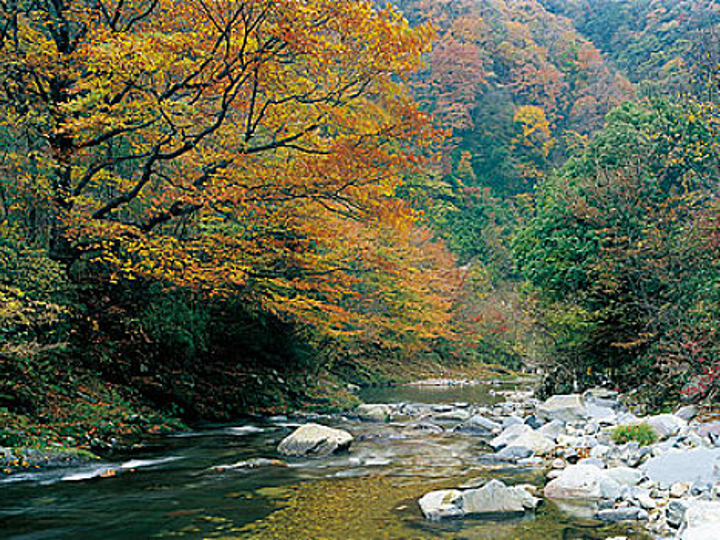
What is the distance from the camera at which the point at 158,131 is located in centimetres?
1148

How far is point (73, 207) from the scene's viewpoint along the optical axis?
11.3 metres

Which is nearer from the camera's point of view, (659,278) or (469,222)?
(659,278)

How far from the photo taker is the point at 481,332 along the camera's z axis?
3776cm

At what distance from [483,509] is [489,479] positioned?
1.64 metres

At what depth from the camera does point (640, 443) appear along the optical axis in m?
8.30

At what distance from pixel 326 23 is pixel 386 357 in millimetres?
23696

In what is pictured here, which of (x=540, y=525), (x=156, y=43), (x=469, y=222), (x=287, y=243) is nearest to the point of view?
(x=540, y=525)

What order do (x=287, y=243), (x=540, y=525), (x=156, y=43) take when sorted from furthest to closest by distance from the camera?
(x=287, y=243) → (x=156, y=43) → (x=540, y=525)

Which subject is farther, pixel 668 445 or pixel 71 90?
pixel 71 90

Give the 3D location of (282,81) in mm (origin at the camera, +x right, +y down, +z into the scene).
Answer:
(-1249, -3079, 10813)

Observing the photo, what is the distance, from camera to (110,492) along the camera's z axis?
6.89 m

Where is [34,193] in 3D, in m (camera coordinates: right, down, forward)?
(-5.14, -1.21, 10.66)

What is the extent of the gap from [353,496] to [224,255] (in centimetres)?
658

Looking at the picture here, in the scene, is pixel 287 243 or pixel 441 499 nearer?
pixel 441 499

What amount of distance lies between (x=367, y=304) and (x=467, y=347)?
707 inches

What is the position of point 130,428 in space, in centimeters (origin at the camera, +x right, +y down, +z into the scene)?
(-387, 267, 1130)

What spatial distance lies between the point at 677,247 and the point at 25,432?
38.4ft

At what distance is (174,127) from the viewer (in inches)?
411

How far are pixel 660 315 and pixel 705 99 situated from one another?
14.1ft

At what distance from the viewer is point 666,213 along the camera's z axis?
1426 centimetres

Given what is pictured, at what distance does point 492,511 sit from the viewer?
5776 millimetres

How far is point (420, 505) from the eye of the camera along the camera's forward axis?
6.01m
